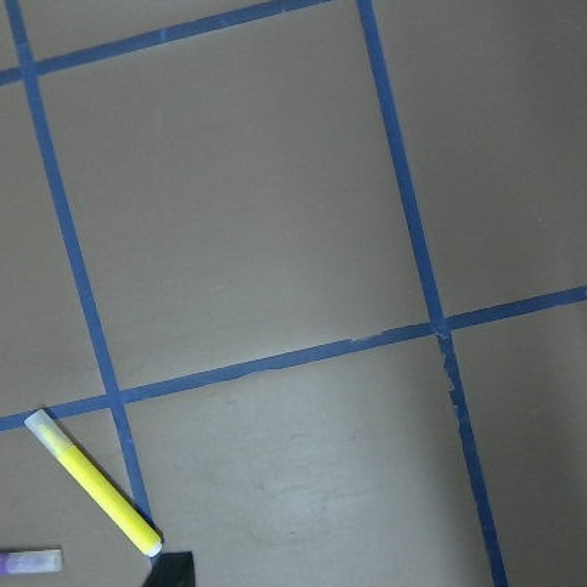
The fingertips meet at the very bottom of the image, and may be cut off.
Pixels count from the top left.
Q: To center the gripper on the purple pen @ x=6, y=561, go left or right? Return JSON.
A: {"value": "left"}
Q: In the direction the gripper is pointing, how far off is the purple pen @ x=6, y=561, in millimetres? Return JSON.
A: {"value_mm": 303}
